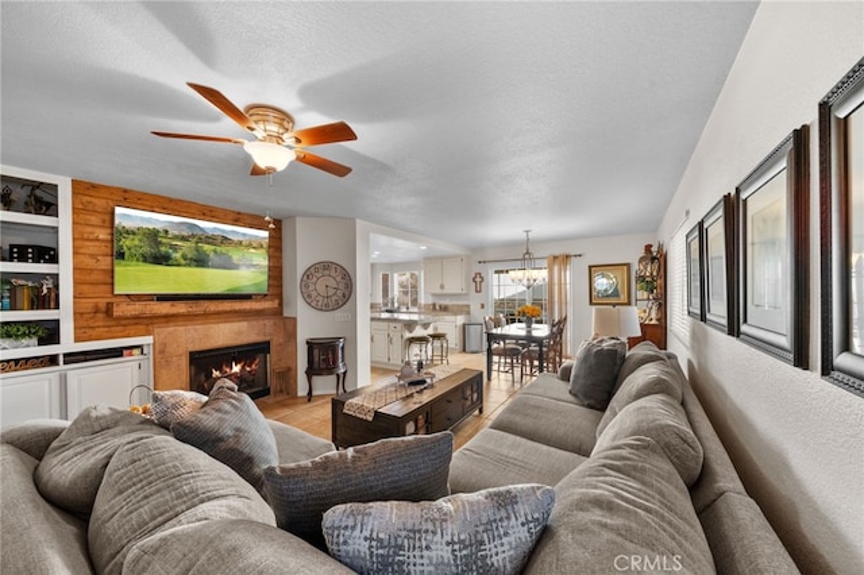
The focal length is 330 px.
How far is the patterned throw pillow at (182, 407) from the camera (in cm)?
140.0
